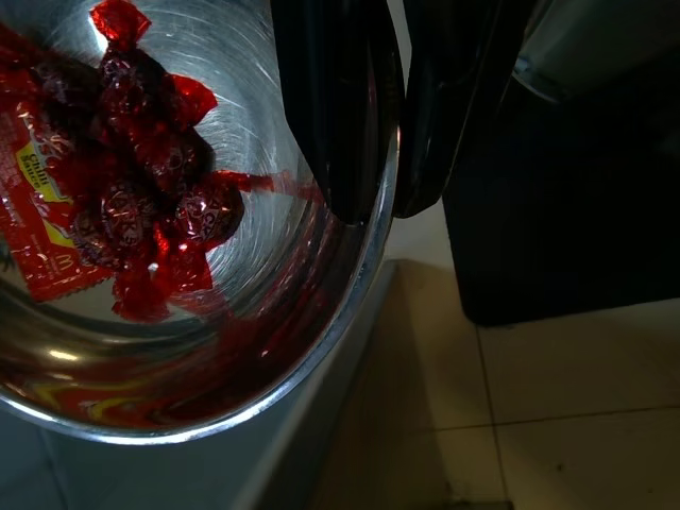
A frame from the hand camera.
Looking through the camera, the spot at (134,427) is about 0.115 m away.
In this image, the depth of the steel bowl seen at (318,351) is roughly 0.095 m.
The z-distance from the camera to the spot at (124,162) is 0.151 m.
